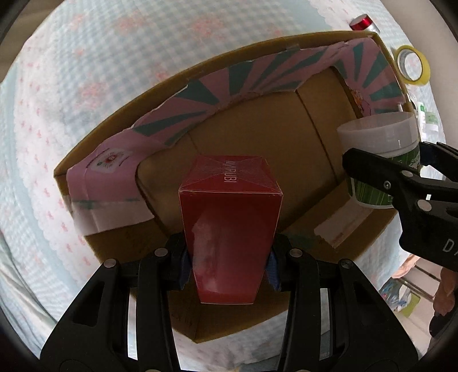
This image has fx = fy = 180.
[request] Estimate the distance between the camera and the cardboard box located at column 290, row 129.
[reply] 185 millimeters
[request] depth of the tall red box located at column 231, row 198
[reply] 65 millimeters
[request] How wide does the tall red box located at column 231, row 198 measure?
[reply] 39 millimeters
